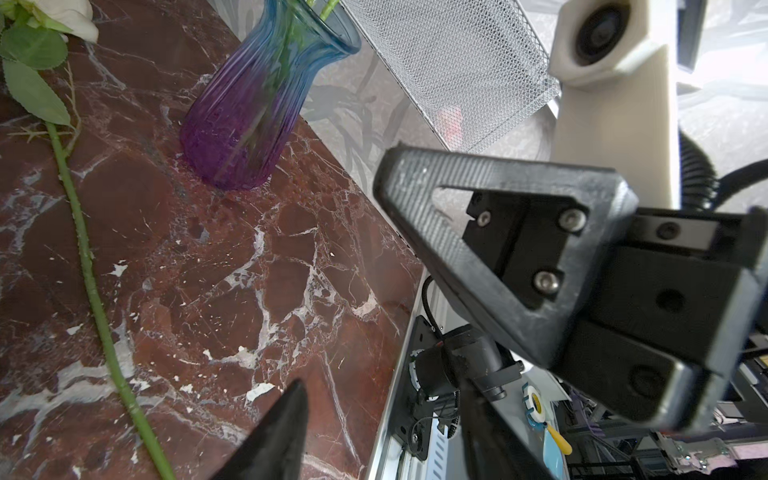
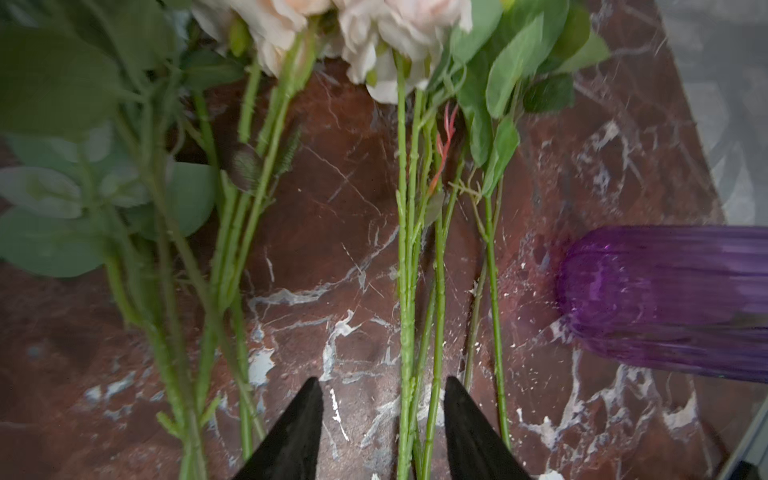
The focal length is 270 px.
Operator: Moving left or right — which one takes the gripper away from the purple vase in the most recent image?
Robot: Left
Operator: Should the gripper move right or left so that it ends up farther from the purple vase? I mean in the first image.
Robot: Right
